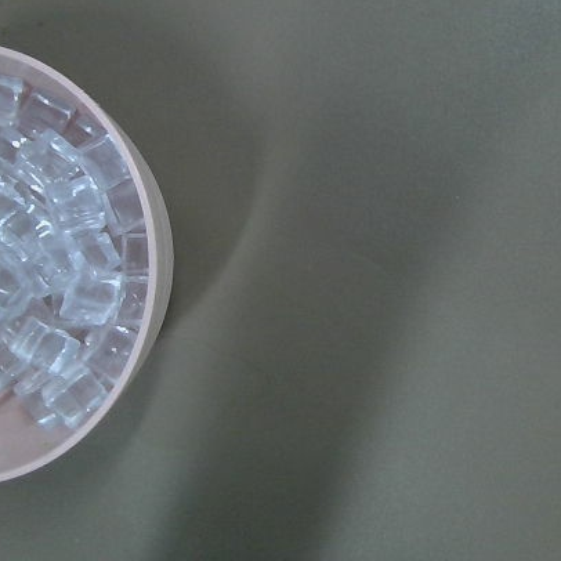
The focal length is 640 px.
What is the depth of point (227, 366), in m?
0.36
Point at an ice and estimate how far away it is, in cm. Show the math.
Position in the image: (90, 304)
Edge pixels: (64, 297), (120, 300)
Apparent span = sqrt((120 - 64)**2 + (300 - 297)**2) = 56 px
Actual span ~ 2.6 cm
Distance from the camera = focal length * actual span / apparent span = 640 * 2.6 / 56 = 29.7 cm
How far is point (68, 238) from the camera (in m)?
0.32
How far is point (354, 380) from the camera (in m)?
0.35
